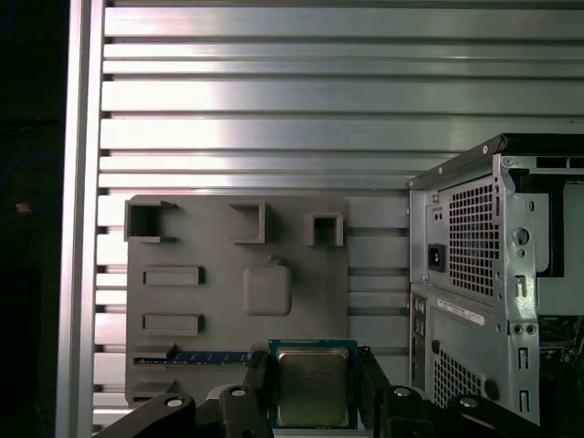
> Find the distance between the cpu @ (312, 384) and the camera.
14.4 cm.
> Find the distance between the long thin blue strip @ (196, 359) and the camera.
33.6 cm.
> Find the distance between point (558, 110) and the camera.
37.0 cm.
> Find the distance between point (225, 367) and the camera.
35.2 cm.
